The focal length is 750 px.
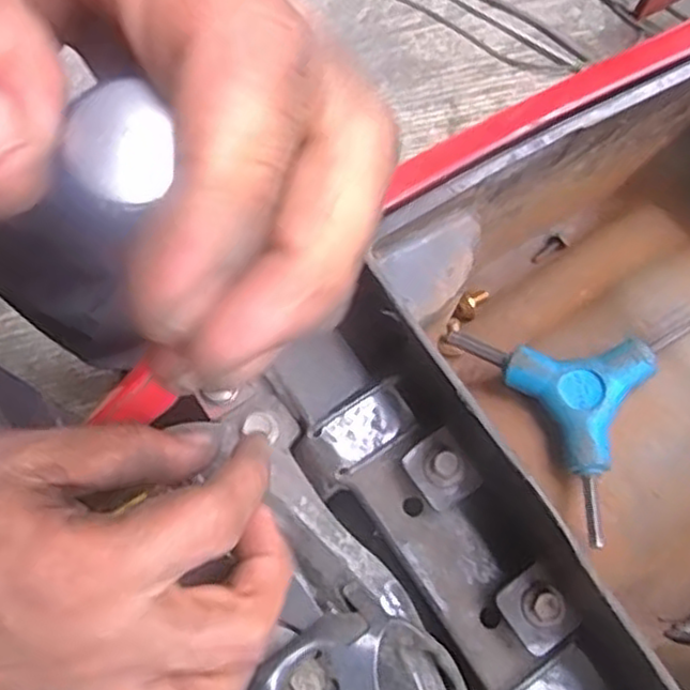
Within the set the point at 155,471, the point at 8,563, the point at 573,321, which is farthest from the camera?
the point at 573,321

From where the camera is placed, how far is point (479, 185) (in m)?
0.265

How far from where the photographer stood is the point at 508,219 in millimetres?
318

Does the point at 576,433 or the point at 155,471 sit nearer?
the point at 155,471

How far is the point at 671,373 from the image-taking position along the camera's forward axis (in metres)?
0.303

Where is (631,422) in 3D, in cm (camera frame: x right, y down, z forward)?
(11.6, 3.1, 30.0)

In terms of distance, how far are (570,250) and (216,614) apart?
23.0 cm

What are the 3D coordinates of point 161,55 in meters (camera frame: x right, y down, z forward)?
(-0.027, -0.042, 0.110)

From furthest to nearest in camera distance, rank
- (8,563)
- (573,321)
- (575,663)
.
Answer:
(573,321), (575,663), (8,563)

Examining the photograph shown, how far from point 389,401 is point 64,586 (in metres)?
0.142

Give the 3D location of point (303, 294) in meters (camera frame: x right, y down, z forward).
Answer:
(-0.007, -0.008, 0.120)

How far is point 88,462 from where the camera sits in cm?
23.4

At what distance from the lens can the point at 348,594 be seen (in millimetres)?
275

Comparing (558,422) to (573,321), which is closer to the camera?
(558,422)

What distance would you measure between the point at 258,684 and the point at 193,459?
0.076m

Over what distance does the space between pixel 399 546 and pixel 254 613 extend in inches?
3.19

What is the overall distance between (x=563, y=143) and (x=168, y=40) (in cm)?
19.5

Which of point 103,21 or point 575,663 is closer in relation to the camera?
point 103,21

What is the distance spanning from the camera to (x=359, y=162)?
0.404 ft

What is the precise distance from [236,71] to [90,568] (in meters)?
0.146

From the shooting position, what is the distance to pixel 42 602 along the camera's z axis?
0.196 meters

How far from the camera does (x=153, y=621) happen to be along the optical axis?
0.697 ft

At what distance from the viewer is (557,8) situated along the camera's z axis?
130.8 cm
